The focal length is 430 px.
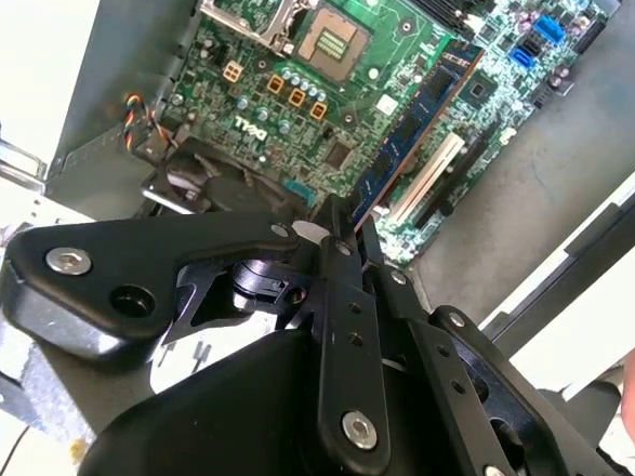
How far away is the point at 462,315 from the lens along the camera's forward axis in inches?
4.70

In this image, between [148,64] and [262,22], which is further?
[262,22]

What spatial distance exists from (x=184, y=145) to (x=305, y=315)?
0.660ft

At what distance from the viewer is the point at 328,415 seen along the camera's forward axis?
2.47 inches

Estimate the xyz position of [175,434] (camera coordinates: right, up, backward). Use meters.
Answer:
(-0.019, -0.026, -0.057)

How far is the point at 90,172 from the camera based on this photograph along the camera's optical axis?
237 mm

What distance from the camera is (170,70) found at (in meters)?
0.317

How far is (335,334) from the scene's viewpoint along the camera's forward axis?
0.081 meters

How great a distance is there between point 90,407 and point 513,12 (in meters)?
0.338

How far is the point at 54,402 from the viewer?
0.066 metres

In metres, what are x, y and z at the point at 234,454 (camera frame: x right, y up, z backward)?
(-0.011, -0.030, -0.058)

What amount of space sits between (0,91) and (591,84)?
0.339 metres

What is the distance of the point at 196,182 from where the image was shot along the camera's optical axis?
0.806ft

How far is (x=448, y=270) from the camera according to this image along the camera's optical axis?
33.7 cm

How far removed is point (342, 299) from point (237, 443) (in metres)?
0.040

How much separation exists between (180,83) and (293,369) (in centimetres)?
29.3

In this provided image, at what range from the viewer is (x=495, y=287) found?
0.279m

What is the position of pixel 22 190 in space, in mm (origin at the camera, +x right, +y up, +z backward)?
(-131, 21, -191)

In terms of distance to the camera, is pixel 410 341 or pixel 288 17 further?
pixel 288 17

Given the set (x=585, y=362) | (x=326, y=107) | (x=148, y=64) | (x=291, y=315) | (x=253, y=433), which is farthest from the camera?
(x=585, y=362)

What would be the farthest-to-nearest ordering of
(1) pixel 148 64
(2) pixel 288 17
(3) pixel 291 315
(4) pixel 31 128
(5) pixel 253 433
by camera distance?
1. (2) pixel 288 17
2. (1) pixel 148 64
3. (4) pixel 31 128
4. (3) pixel 291 315
5. (5) pixel 253 433

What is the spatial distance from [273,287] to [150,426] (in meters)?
0.055

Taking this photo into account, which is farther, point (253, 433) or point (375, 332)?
point (375, 332)
